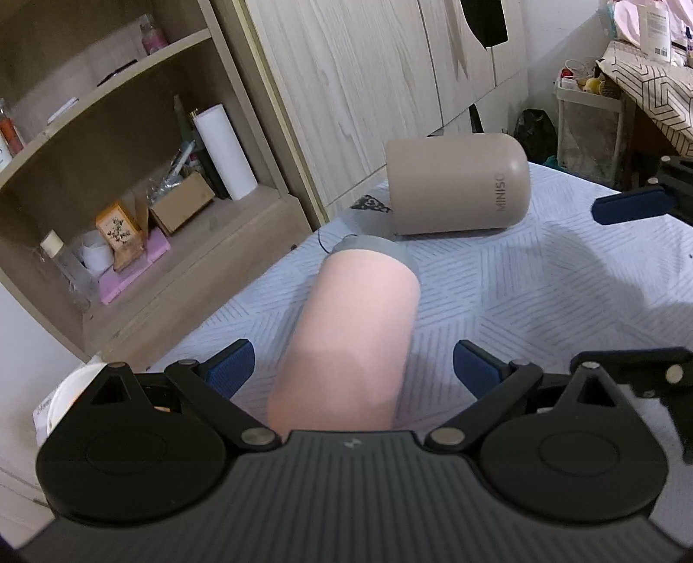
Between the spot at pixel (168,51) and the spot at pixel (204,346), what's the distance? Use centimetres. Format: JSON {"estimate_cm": 41.3}
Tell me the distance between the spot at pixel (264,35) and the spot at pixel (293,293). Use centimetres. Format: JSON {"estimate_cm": 37.1}
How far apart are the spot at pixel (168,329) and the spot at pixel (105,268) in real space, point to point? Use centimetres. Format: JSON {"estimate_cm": 22.6}
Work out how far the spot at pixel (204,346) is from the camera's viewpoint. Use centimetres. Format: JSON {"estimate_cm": 22.7}
